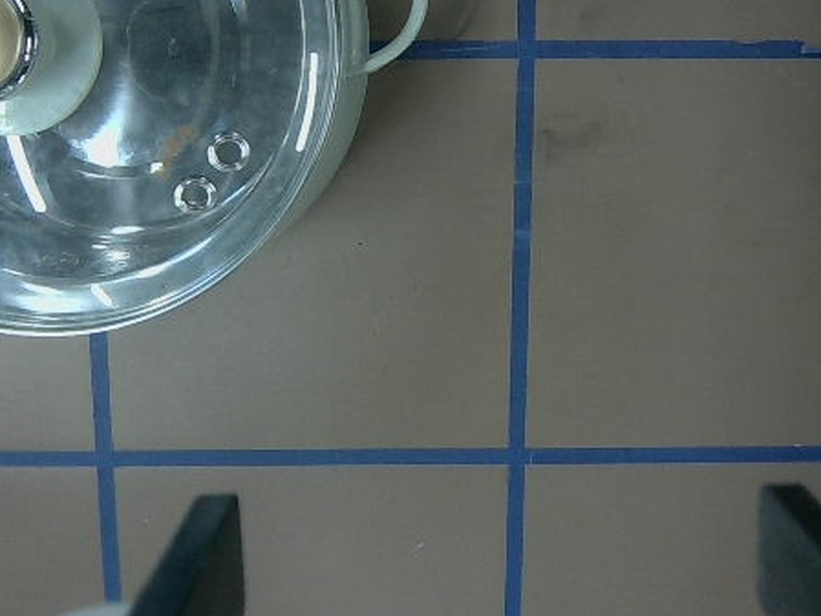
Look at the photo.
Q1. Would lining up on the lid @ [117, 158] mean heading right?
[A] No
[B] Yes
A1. [A]

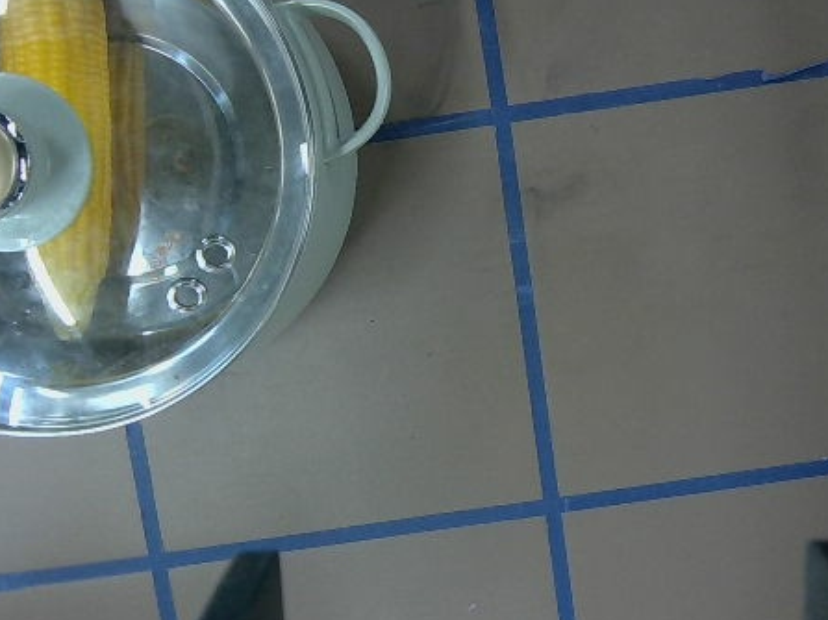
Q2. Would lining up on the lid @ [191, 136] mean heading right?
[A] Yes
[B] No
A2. [B]

